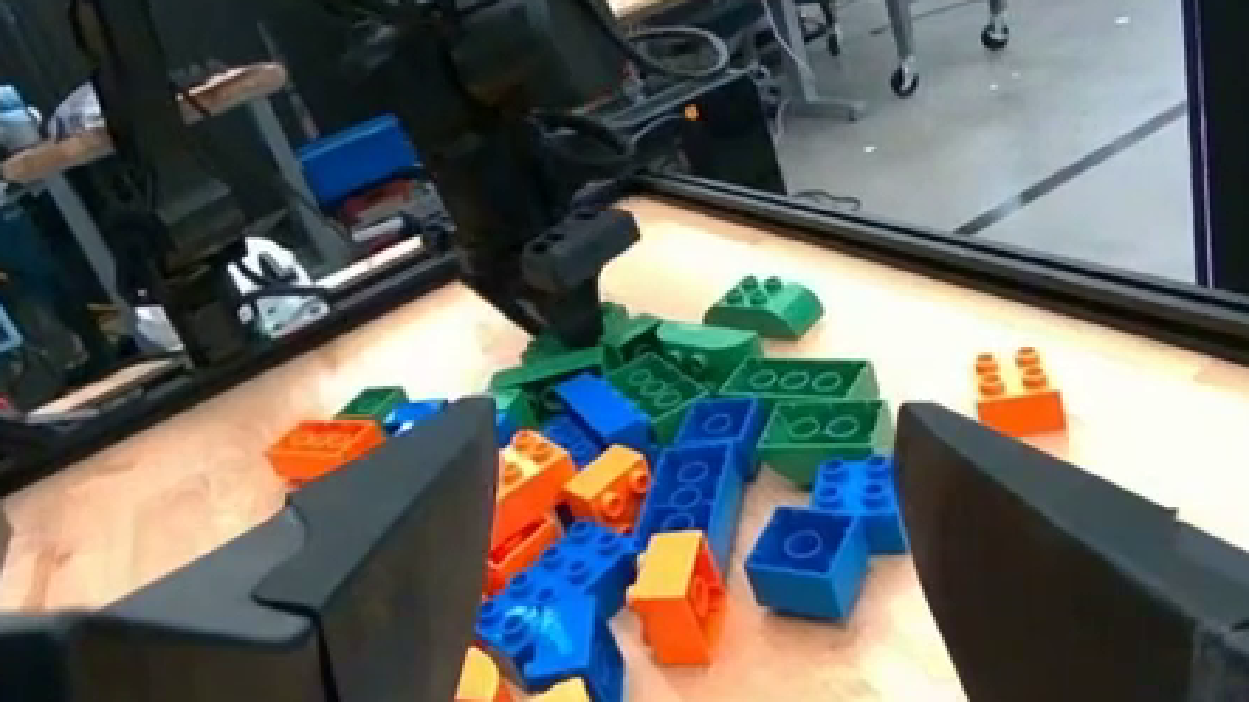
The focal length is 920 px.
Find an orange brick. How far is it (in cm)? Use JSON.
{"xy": [607, 489], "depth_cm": 36.9}
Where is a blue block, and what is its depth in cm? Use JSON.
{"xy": [807, 559], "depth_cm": 31.0}
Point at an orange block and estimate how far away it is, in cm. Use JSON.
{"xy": [678, 593], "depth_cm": 29.8}
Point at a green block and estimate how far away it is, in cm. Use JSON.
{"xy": [771, 305], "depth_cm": 49.7}
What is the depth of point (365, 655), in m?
0.06
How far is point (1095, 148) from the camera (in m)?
2.82
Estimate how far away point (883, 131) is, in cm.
360.7
